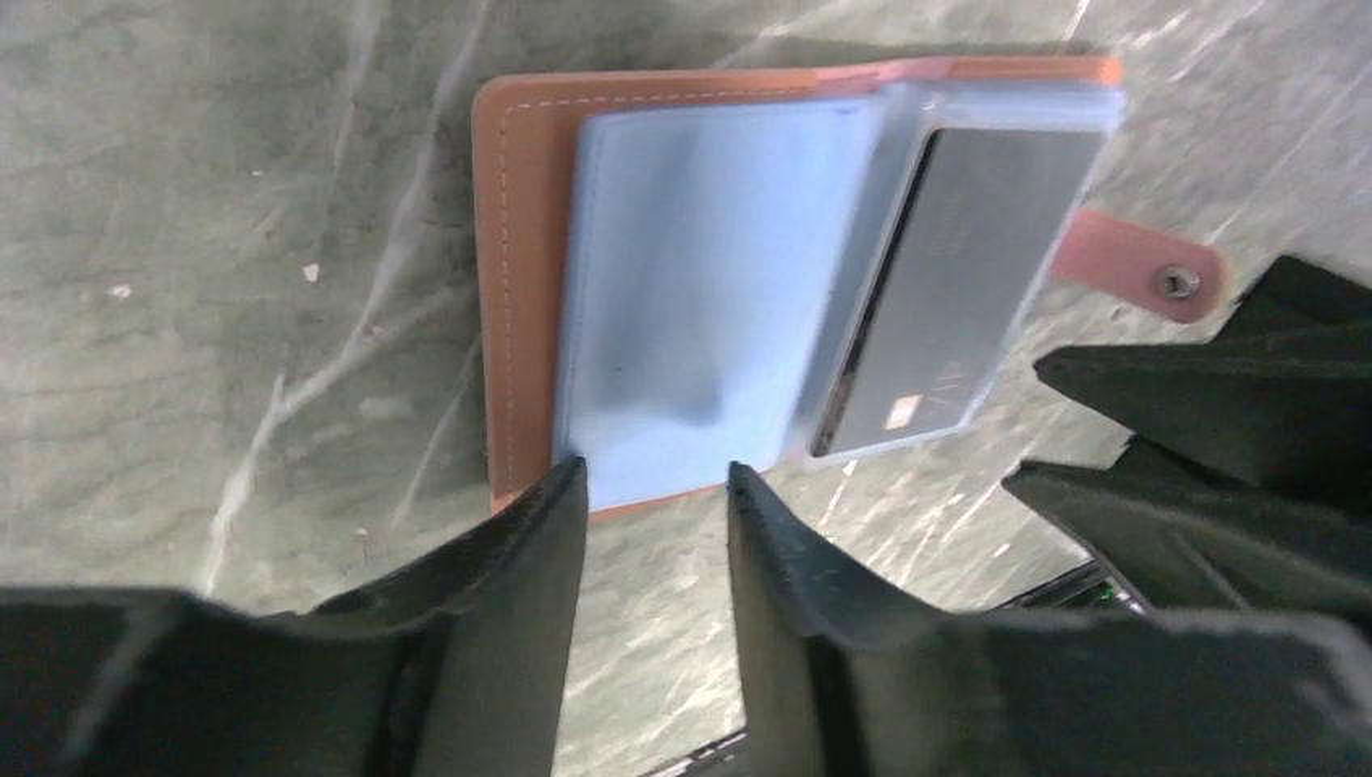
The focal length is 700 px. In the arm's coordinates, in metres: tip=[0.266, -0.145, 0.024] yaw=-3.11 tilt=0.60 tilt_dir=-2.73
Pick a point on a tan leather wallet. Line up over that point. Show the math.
Tan leather wallet: pixel (531, 109)
Spot straight below the gripper: (642, 458)
Offset right in the picture ≈ -0.016 m
Offset up in the picture ≈ 0.077 m
Picture right, in the arm's axes = (cos(yaw), sin(yaw)) = (cos(-3.11), sin(-3.11)) = (-1.000, -0.032)
Picture up, in the arm's axes = (-sin(yaw), cos(yaw)) = (0.032, -1.000)
Move = offset right * picture right + offset up * picture up = -0.016 * (-1.000, -0.032) + 0.077 * (0.032, -1.000) = (0.018, -0.076) m
Goal = tip + move = (0.266, -0.145) + (0.018, -0.076) = (0.284, -0.221) m
Length of the move = sqrt(0.018^2 + (-0.076)^2) = 0.078 m
Lined up before moving (within 0.02 m)? 0.078 >= 0.02, so no
